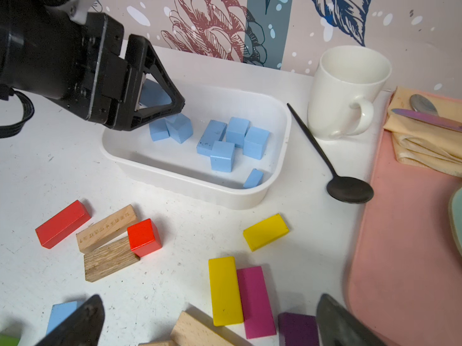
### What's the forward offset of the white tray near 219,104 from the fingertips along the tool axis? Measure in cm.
29.6 centimetres.

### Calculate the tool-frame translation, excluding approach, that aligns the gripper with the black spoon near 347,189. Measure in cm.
17.2 centimetres to the right; 3.8 centimetres down.

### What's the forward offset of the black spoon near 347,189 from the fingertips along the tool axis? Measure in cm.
17.7 centimetres.

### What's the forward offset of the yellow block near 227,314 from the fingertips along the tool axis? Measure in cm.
6.7 centimetres.

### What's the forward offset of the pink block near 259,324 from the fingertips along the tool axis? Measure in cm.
6.5 centimetres.

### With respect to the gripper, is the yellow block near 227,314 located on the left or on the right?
Right.

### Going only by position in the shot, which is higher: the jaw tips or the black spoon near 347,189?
The black spoon near 347,189.

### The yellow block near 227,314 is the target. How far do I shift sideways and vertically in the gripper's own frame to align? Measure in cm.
1.5 centimetres to the right; 10.6 centimetres down.

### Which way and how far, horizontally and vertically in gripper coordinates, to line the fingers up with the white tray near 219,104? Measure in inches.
0.5 inches to the right; 1.7 inches up.

